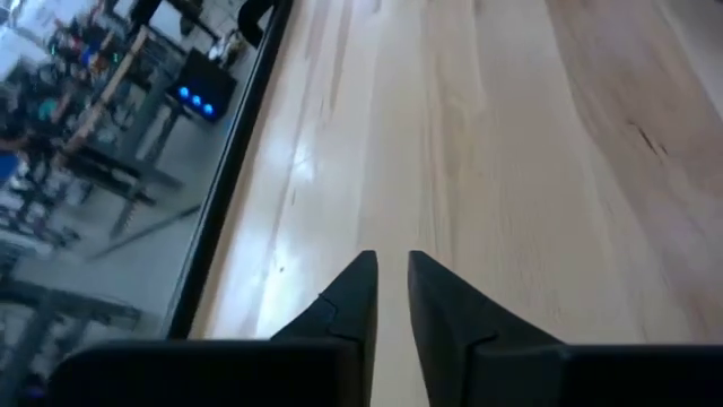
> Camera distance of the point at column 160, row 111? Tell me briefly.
About 3.89 metres.
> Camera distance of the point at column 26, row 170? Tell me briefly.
About 3.28 metres.
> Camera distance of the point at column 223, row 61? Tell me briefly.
About 4.26 metres.
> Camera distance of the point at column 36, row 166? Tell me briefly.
About 3.33 metres.
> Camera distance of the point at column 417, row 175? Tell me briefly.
About 0.22 metres.
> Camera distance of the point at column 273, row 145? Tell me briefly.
About 0.37 metres.
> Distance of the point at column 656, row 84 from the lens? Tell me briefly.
0.16 metres, roughly.
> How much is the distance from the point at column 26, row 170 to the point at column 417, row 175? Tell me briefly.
Around 4.35 metres, point to point.
